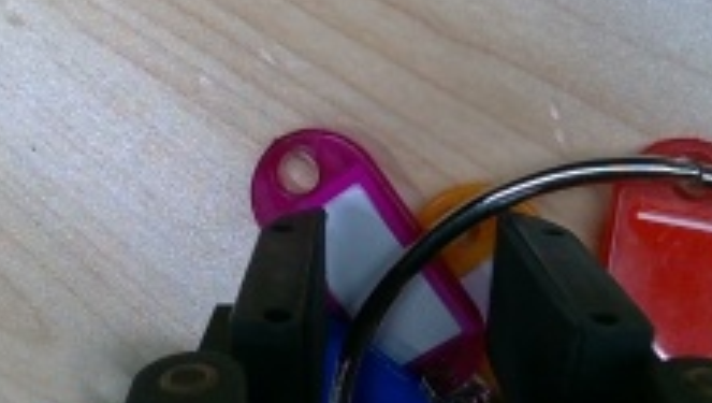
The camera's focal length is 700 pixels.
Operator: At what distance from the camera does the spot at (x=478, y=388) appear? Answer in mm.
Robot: It's 111 mm away.
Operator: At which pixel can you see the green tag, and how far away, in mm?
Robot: I don't see the green tag anywhere in the frame.
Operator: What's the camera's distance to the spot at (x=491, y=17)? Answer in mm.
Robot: Approximately 106 mm.
